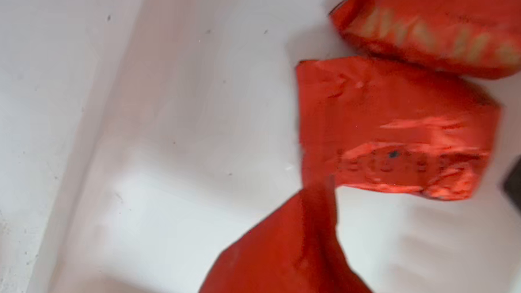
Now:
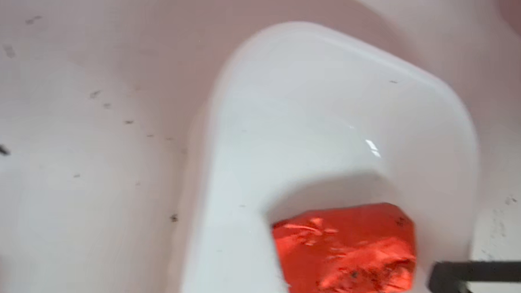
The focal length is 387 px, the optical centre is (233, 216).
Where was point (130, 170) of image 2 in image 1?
out of view
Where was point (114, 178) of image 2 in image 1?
[80, 3]
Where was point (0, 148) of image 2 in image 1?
out of view
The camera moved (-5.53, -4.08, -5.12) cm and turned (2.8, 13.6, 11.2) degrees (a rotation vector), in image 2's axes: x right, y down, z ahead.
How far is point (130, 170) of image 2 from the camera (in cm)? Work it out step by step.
Same point in image 1: out of view, so can't triangulate
Depth ≈ 20.0 cm
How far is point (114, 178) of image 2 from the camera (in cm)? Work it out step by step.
Same point in image 1: (80, 3)
Lens distortion: small, but non-square pixels can throw off triangulation
Depth ≈ 19.7 cm
